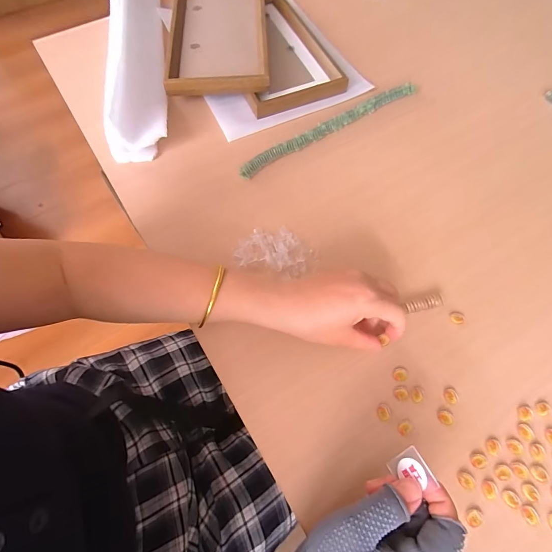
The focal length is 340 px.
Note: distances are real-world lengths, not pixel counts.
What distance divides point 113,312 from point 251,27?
1.533ft

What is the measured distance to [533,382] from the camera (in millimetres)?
341

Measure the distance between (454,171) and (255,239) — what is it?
0.289 meters

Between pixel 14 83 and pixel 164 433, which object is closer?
pixel 164 433

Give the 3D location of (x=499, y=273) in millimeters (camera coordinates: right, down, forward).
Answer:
(261, -2, 397)

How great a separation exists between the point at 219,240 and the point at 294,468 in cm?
25.5

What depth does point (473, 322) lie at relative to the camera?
369 millimetres

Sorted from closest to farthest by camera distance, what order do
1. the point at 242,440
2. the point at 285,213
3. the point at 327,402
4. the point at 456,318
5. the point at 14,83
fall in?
1. the point at 327,402
2. the point at 456,318
3. the point at 285,213
4. the point at 242,440
5. the point at 14,83

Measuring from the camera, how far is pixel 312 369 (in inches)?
13.87

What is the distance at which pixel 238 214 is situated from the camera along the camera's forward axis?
1.397 feet

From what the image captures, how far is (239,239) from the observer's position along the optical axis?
1.338 ft

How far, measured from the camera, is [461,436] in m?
0.321

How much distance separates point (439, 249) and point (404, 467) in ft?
0.841

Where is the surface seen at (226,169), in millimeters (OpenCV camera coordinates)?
(-67, -143, 458)

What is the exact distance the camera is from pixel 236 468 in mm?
461

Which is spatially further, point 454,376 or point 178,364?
point 178,364

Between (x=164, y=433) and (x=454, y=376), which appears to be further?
(x=164, y=433)

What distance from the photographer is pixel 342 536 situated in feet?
0.751

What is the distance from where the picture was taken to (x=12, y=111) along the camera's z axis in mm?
1522

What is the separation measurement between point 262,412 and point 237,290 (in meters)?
0.123

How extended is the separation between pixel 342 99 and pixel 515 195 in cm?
27.7

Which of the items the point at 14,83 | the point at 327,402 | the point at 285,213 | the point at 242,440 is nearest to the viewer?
the point at 327,402

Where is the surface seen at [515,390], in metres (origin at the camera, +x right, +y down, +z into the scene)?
(0.239, 0.114, 0.338)
